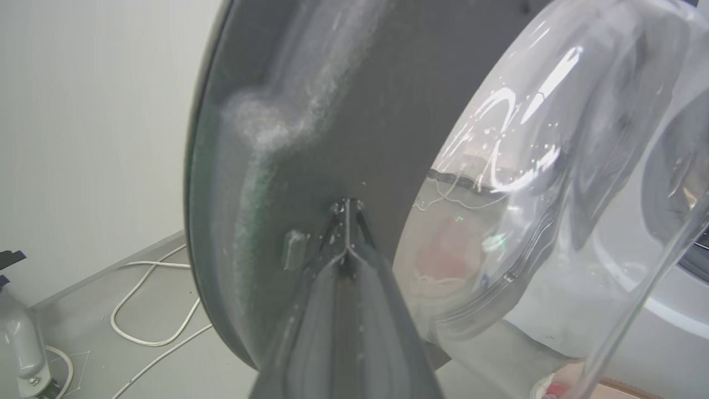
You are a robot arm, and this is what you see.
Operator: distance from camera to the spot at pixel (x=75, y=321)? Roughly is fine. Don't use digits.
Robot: six hundred fifty-six millimetres
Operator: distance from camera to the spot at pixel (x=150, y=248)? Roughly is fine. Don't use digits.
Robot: eight hundred thirty-one millimetres
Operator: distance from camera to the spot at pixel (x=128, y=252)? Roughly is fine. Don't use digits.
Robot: seven hundred eighty-four millimetres
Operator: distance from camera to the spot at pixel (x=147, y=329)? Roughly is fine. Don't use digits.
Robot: six hundred thirty-eight millimetres
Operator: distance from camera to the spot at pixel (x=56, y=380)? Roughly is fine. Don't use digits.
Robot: five hundred thirty-three millimetres
